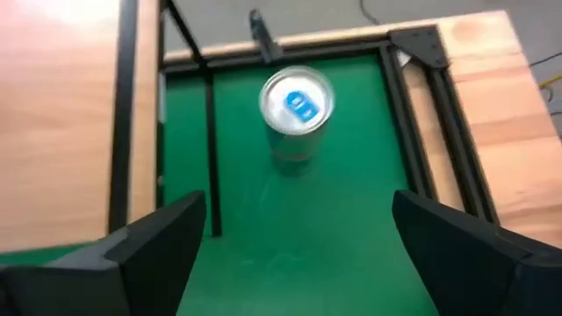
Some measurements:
**Are my fingertips within 20 cm of the upright blue-tabbed can at 298,108?**
yes

